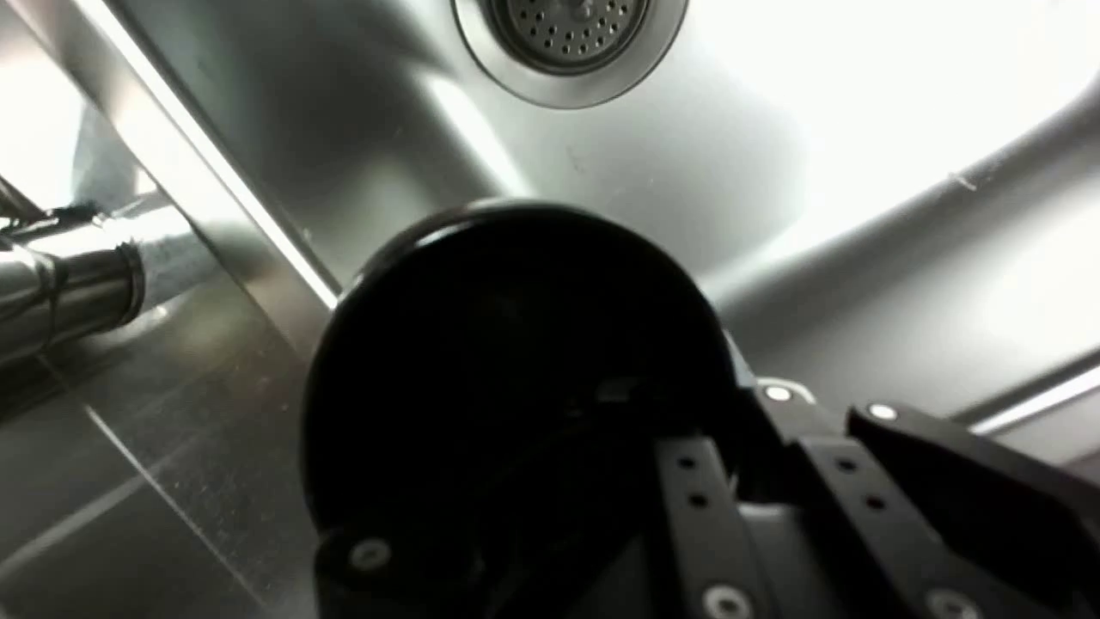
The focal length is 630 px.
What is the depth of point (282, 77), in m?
0.316
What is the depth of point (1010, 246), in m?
0.307
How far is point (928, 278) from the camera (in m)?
0.313
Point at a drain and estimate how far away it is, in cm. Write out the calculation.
Location: (567, 35)
Endpoints: (502, 36), (631, 36)
Apparent size = 631 − 502 = 129 px
Real size ≈ 6.5 cm
Depth = focal length × real size ÷ apparent size = 630 × 6.5 ÷ 129 = 31.7 cm
